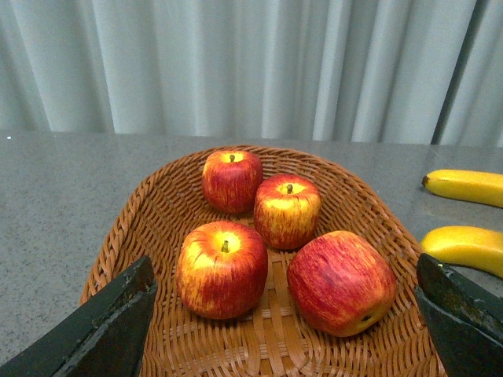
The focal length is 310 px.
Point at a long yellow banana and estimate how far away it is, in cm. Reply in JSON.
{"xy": [461, 184], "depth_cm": 42.5}
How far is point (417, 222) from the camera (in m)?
0.390
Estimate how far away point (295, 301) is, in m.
0.223
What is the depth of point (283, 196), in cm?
29.5
